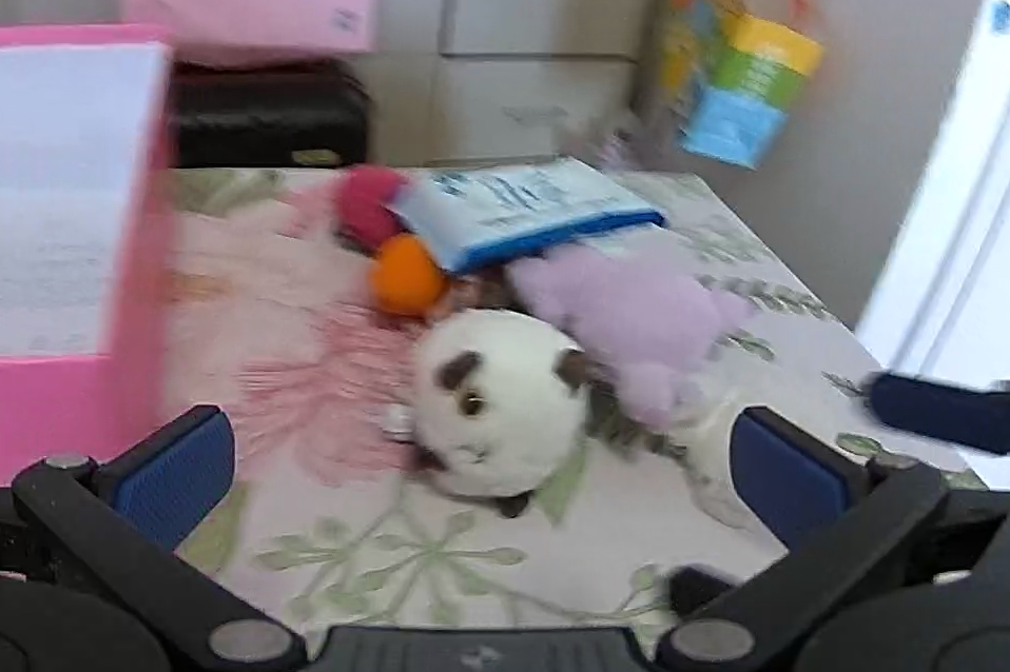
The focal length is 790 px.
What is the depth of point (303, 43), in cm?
93.1
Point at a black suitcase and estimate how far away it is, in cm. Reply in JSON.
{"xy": [294, 114], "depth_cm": 93.0}
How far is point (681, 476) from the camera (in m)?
0.33
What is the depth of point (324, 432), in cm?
32.5
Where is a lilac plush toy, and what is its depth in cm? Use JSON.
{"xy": [639, 314], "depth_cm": 33.9}
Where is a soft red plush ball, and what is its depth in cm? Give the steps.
Pixel: (370, 191)
Edge pixels: (367, 250), (373, 165)
Apparent size = √((373 − 367)² + (250 − 165)²) = 85 px
Actual size ≈ 4.7 cm
Depth = focal length × actual size / apparent size = 790 × 4.7 / 85 = 43.7 cm
